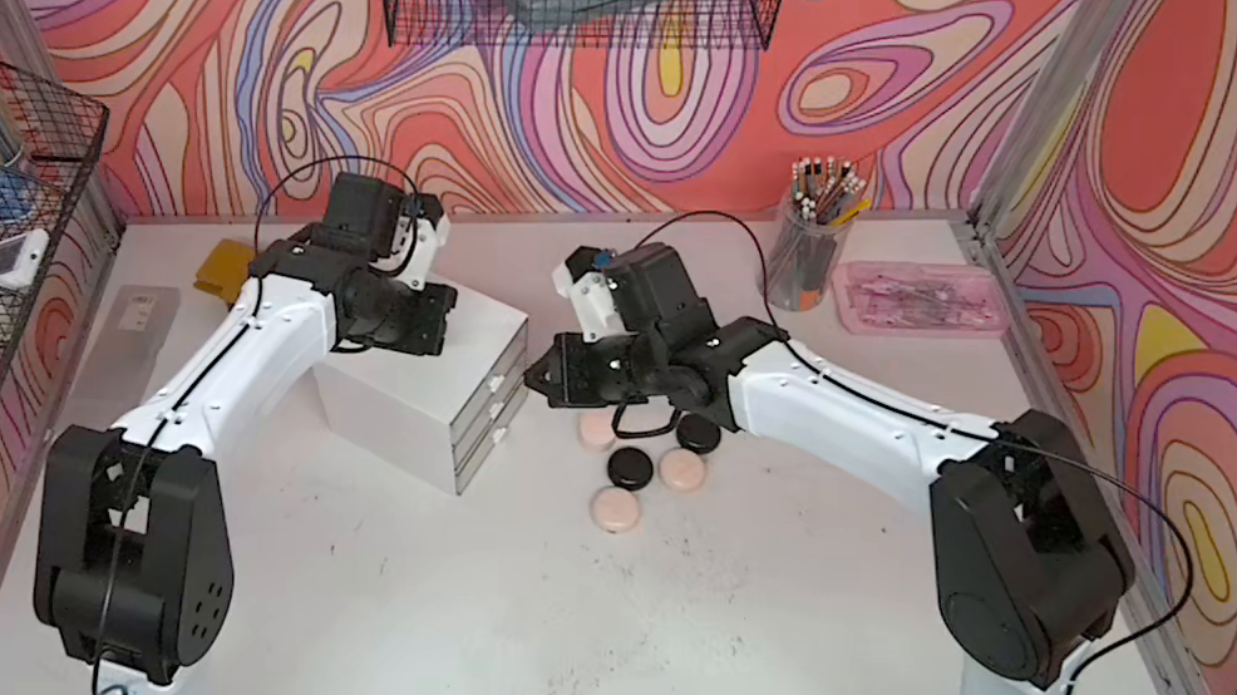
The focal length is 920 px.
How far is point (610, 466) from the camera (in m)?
0.982
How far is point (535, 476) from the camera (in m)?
0.981
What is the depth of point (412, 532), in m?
0.960
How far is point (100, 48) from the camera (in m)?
1.062
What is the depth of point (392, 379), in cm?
89.2
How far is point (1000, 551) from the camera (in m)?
0.493
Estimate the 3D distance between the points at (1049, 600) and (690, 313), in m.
0.316
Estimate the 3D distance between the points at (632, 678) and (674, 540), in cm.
14.7
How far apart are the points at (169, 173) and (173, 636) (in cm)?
83.5
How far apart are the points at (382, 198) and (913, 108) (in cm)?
74.5
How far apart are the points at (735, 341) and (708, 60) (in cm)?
52.4
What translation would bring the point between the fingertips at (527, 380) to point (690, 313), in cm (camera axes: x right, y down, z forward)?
12.6, -6.9, -17.6
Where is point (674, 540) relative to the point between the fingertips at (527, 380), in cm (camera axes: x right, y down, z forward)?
15.1, 16.6, 3.4
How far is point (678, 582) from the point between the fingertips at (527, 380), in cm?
25.1
